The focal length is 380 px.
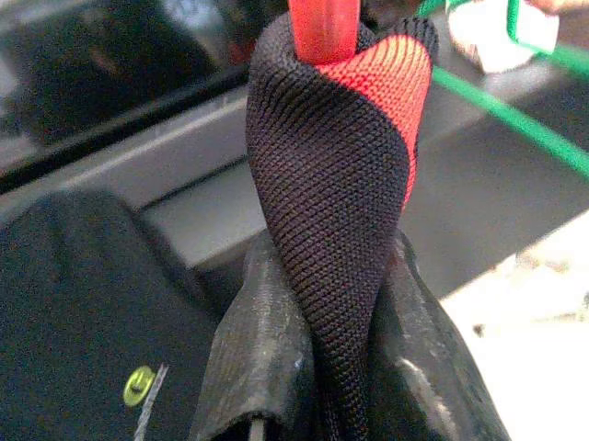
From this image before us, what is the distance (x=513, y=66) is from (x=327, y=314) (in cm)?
53.4

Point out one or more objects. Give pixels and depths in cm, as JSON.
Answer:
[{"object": "black cloth", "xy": [340, 210], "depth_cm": 5.7}]

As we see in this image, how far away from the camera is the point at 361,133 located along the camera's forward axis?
2.22 inches

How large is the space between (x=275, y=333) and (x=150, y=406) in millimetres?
267

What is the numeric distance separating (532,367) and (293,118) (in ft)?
2.839

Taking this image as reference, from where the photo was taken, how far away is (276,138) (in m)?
0.061

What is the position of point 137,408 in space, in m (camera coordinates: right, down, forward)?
(-0.115, 0.135, 0.262)

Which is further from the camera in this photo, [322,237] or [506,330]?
[506,330]

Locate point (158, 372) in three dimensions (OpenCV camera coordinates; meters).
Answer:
(-0.108, 0.118, 0.282)

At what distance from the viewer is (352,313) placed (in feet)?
0.198

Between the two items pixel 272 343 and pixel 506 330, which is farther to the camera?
pixel 506 330

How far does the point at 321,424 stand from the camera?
0.064 metres

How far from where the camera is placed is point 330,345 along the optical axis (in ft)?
0.201

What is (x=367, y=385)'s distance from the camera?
0.200ft

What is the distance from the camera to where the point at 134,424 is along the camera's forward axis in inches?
10.08

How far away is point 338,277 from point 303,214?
0.012 meters

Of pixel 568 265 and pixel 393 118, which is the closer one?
pixel 393 118

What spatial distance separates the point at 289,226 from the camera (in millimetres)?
60
